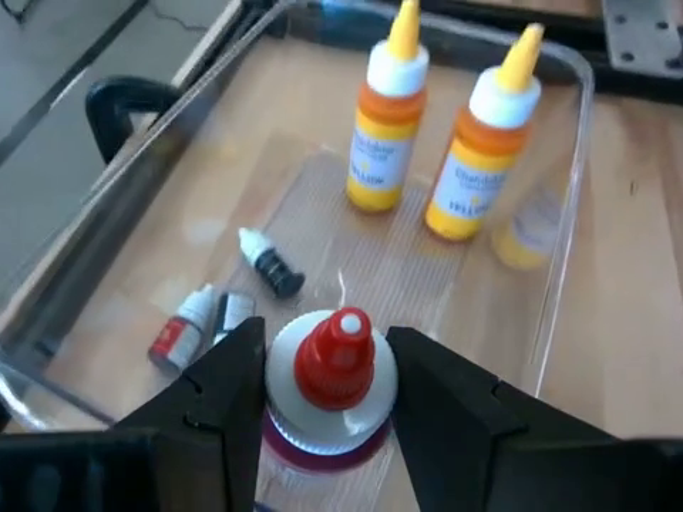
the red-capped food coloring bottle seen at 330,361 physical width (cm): 2.5
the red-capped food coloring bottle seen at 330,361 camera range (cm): 7.9
